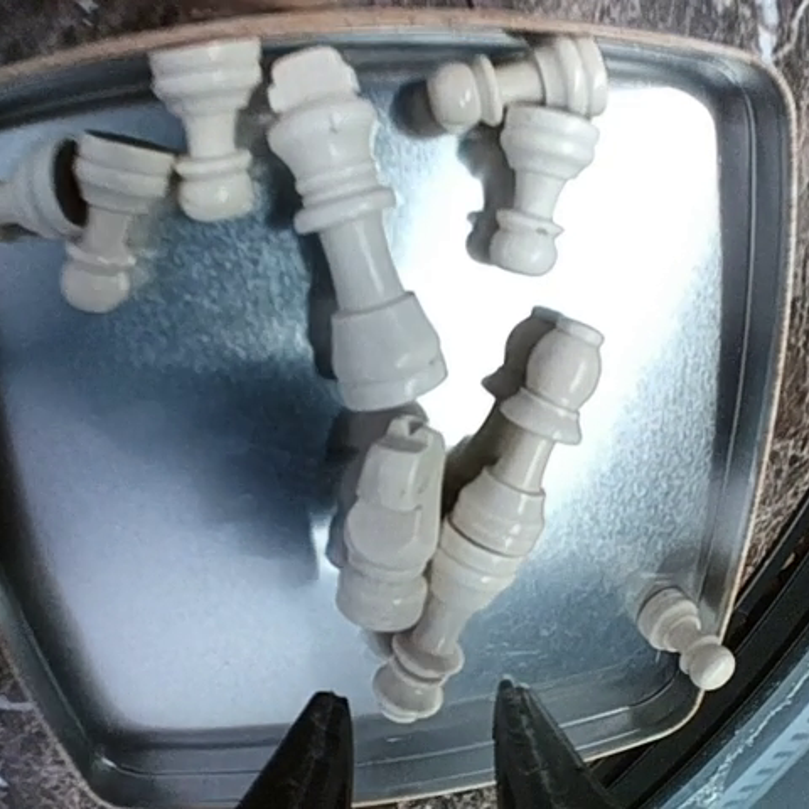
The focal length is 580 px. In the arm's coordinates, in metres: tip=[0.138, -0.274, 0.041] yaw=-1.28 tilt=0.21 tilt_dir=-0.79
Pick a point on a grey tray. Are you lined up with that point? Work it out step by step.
Grey tray: at (130, 464)
Where the gripper would land: (408, 656)
Gap right in the picture ≈ -0.050 m
Gap up in the picture ≈ 0.040 m
Picture right, in the arm's axes = (cos(yaw), sin(yaw)) = (cos(-1.28), sin(-1.28)) = (0.287, -0.958)
Picture up, in the arm's axes = (-sin(yaw), cos(yaw)) = (0.958, 0.287)
Move = gap right × picture right + gap up × picture up = -0.050 × (0.287, -0.958) + 0.040 × (0.958, 0.287) = (0.024, 0.059) m
Goal = tip + move = (0.138, -0.274) + (0.024, 0.059) = (0.162, -0.215) m
Length of the move = √(0.024² + 0.059²) = 0.064 m
Lined up (within 0.02 m)? 0.064 ≥ 0.02, so no
